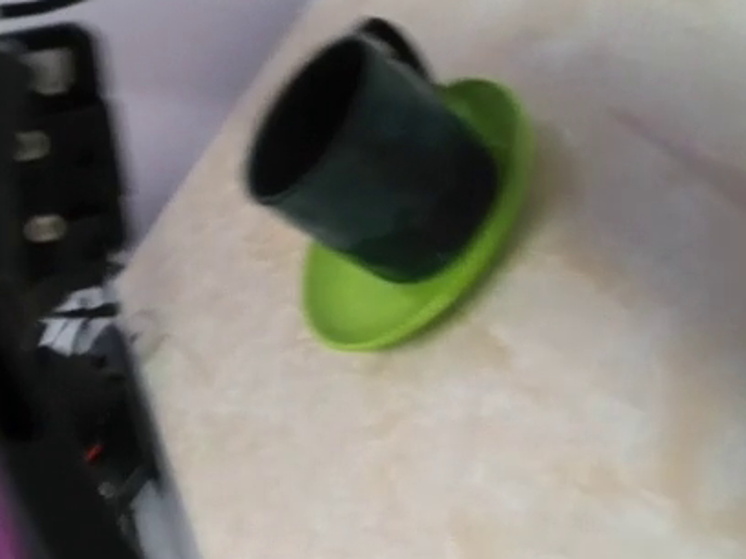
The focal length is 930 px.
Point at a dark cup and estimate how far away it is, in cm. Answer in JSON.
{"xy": [362, 158], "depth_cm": 36.9}
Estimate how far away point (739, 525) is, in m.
0.255
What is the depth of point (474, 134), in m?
0.414
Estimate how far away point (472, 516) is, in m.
0.343
